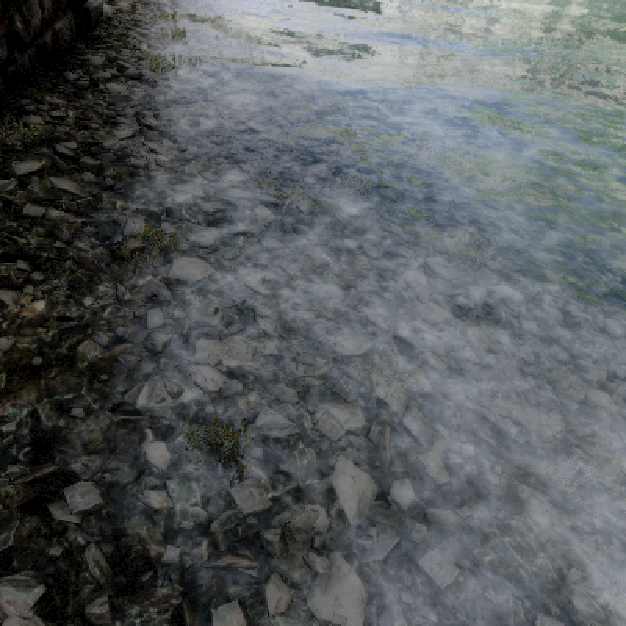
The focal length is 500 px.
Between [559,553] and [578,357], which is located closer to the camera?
[559,553]

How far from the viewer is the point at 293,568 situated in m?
1.95

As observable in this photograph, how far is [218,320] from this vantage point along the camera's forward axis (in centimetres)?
285

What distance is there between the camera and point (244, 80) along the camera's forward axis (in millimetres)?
6777

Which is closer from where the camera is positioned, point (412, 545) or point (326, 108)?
point (412, 545)

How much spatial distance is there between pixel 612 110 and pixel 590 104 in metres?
0.38

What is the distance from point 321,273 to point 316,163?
75.2 inches

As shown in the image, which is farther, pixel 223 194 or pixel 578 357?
pixel 223 194

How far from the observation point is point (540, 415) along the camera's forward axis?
10.3 feet

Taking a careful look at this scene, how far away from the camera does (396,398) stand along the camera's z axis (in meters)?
2.79

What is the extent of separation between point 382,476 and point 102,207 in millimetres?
2556

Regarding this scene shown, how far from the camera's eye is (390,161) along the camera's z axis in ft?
19.0

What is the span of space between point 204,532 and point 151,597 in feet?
0.97

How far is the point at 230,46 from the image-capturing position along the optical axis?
8.11 metres

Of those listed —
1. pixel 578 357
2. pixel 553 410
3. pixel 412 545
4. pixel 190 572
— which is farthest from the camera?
pixel 578 357

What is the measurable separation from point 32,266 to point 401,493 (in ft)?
7.61

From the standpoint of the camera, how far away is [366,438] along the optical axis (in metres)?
2.57

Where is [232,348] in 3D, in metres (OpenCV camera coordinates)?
(-0.45, 0.19, 2.74)

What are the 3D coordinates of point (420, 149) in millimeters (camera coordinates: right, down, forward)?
(1295, -2023, 6296)

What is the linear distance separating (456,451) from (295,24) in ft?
37.0

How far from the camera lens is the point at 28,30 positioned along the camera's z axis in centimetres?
473

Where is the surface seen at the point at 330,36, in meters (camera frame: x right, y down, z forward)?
(0.35, -6.05, 10.94)

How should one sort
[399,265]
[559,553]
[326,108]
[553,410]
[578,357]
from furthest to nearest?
[326,108]
[399,265]
[578,357]
[553,410]
[559,553]
